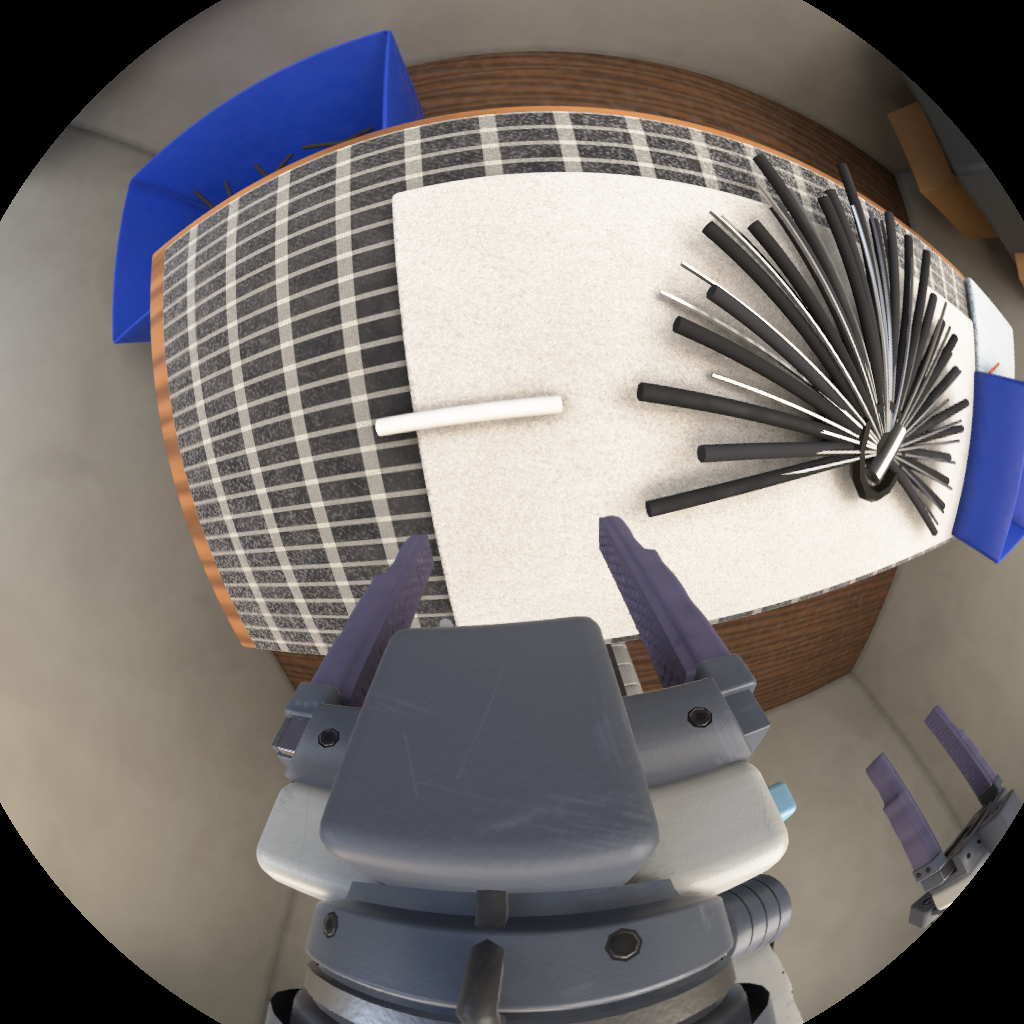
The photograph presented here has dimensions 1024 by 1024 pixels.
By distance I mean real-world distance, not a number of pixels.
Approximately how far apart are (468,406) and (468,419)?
0.011 meters

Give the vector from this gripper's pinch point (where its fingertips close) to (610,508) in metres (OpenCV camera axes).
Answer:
(0.093, -0.018, 0.162)

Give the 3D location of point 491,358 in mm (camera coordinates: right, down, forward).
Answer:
(-17, -130, 282)

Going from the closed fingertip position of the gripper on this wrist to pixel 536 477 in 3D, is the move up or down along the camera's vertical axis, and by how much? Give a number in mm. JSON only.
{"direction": "up", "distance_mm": 45}

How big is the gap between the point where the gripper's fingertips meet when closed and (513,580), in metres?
0.198

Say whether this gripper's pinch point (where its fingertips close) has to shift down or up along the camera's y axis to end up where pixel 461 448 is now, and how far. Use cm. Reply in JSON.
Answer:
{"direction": "up", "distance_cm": 7.1}

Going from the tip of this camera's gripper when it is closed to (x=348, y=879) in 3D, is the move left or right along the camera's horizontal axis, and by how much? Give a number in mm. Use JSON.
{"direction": "left", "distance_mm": 23}

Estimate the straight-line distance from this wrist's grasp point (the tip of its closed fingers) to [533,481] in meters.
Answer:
0.159

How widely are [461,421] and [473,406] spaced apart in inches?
0.63

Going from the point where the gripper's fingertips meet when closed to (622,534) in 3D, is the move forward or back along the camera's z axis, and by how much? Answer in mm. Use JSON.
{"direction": "back", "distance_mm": 26}

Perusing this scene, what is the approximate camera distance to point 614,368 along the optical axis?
0.283 m

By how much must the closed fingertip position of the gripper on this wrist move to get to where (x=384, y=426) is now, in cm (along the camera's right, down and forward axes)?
(-11.1, -8.8, 11.9)

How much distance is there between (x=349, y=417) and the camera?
31.2 centimetres

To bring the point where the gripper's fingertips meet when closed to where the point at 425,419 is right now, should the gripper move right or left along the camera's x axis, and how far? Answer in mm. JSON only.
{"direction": "left", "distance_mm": 74}

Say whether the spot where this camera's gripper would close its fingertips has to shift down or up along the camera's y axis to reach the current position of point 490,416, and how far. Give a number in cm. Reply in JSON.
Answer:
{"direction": "up", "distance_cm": 9.3}

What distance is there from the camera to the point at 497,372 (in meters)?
0.286

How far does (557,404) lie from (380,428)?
5.98 inches

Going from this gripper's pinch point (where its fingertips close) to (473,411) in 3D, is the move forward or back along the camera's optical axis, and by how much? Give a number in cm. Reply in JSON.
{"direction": "forward", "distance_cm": 11.5}

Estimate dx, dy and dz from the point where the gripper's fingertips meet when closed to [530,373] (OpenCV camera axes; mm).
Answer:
(15, -132, 118)

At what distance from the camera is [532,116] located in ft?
0.638
